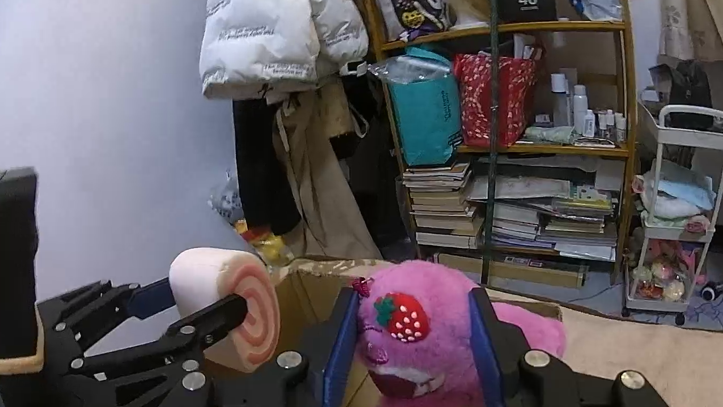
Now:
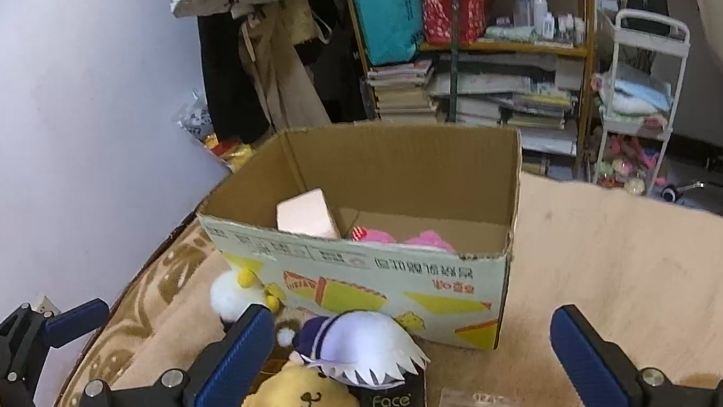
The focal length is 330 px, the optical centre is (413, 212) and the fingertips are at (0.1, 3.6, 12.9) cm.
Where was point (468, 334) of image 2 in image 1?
out of view
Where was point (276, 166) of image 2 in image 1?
[288, 303]
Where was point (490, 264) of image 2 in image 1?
out of view
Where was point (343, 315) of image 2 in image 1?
out of view
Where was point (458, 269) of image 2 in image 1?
out of view
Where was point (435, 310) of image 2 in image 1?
out of view
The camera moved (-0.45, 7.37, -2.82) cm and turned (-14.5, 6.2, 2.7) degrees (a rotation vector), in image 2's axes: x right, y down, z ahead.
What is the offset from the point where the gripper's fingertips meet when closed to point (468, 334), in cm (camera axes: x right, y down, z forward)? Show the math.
Match in image 1: out of view, so can't triangulate
Depth ~ 21.7 cm
Right of the camera ~ 3.8 cm
Down from the camera ~ 8.5 cm
From the fingertips = (right, down, depth) - fingertips = (3.8, 8.5, 21.7) - (0.1, 3.6, 12.9) = (3.7, 4.9, 8.8) cm
Between the fingers? no
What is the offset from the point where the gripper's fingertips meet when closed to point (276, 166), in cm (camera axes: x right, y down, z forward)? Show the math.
Match in image 1: (288, 303)
Lens distortion: too large to triangulate
Depth ~ 32.2 cm
Right of the camera ~ -14.3 cm
Down from the camera ~ -4.8 cm
From the fingertips = (right, down, depth) - fingertips = (-14.3, -4.8, 32.2) - (0.1, 3.6, 12.9) = (-14.4, -8.4, 19.3) cm
Between the fingers? no
